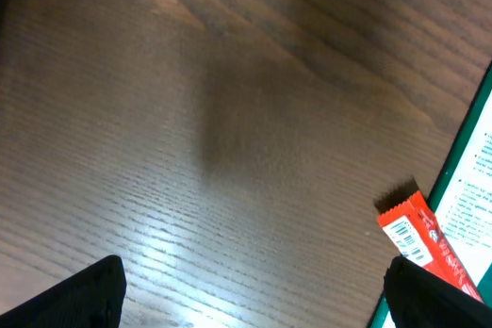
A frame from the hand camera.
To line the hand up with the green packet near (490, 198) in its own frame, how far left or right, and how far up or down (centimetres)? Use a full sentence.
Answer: Move the gripper 15.3 cm to the right and 3.2 cm down.
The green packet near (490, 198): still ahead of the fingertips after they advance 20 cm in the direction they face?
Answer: Nope
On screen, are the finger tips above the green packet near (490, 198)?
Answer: Nope.
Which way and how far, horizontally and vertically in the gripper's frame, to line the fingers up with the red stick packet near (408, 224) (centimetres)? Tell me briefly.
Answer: It's 9.8 cm to the right and 4.5 cm down.
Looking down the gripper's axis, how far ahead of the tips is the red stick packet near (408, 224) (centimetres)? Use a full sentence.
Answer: The fingertips would come level with the red stick packet near (408, 224) after a forward move of 8.5 cm.
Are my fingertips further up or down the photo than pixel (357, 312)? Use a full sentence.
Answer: In the photo, the fingertips appear further up.
